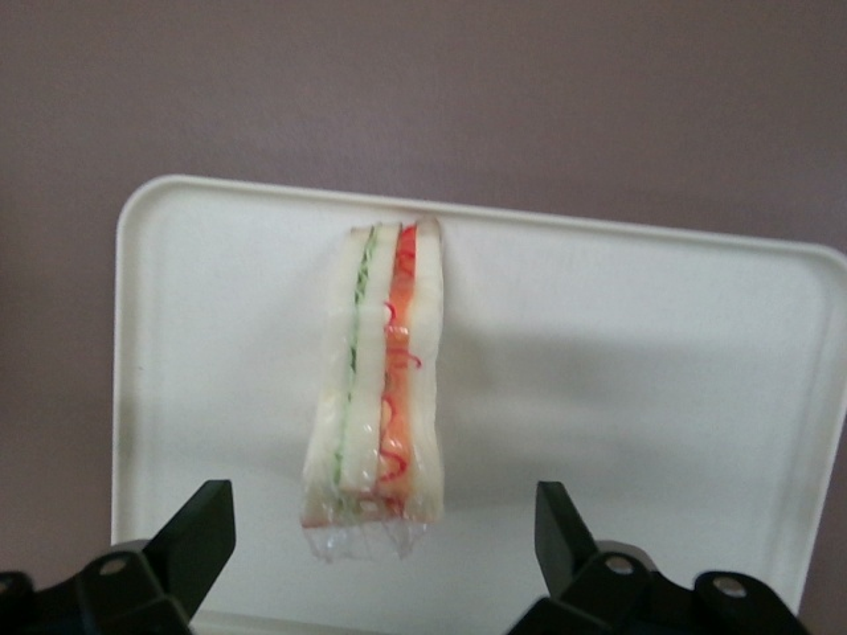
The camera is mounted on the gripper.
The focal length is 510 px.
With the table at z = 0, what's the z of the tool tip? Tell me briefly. I'd estimate 116 millimeters.
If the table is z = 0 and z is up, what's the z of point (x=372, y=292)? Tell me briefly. Its height is 50 millimeters.
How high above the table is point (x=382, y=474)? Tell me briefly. Its height is 92 millimeters.
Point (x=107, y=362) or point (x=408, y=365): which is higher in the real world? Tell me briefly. It's point (x=408, y=365).
